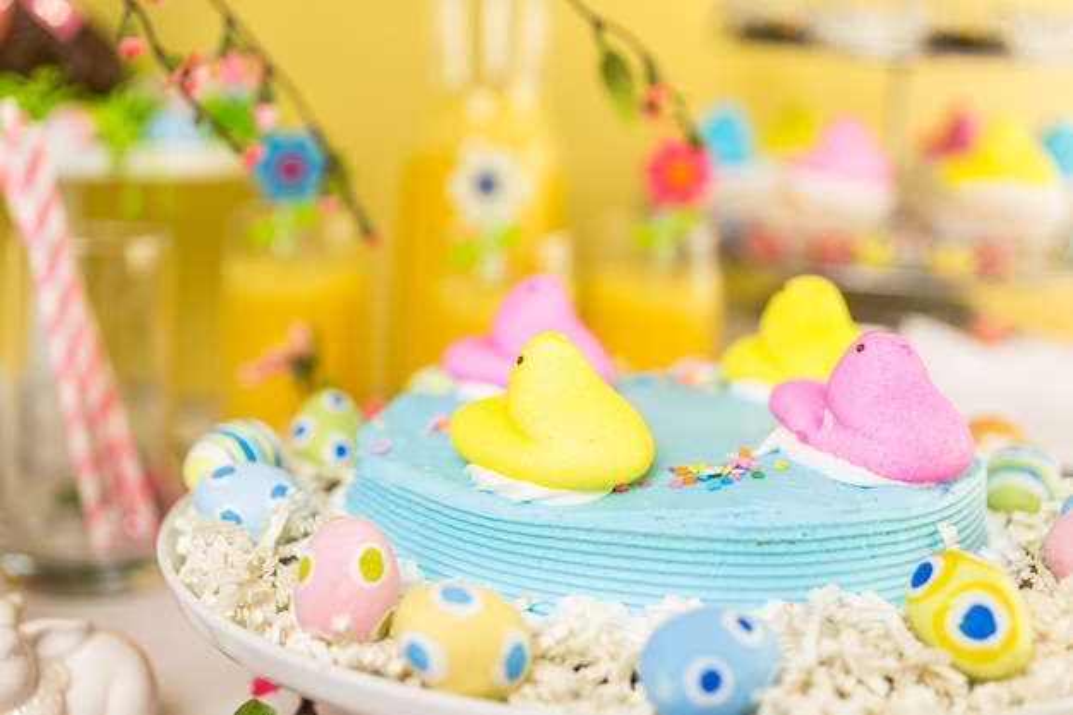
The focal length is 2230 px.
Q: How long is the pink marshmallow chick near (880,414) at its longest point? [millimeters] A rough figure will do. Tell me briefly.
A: 52 mm end to end.
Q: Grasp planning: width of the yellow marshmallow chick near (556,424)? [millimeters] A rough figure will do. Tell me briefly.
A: Probably around 49 mm.
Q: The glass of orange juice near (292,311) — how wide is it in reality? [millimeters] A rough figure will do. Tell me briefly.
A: About 60 mm, judging by the image.
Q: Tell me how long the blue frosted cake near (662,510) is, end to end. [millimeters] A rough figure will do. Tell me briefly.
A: Roughly 156 mm.
